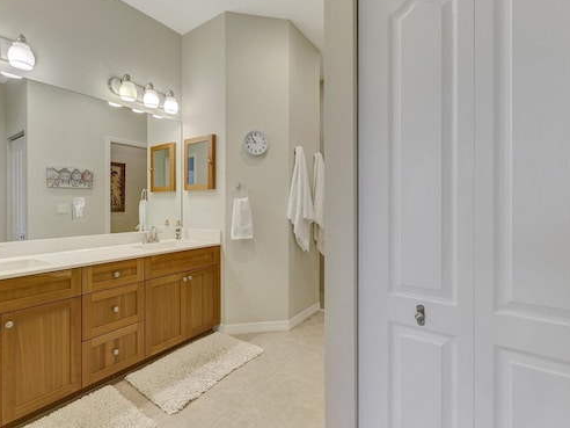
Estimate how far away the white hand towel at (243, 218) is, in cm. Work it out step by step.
Endpoints: (242, 197), (242, 240)
Actual size ≈ 39.7 cm
Apparent size = 240 - 197 = 43 px
Focal length ≈ 290 px
Distance = focal length * actual size / apparent size = 290 * 39.7 / 43 = 267.7 cm
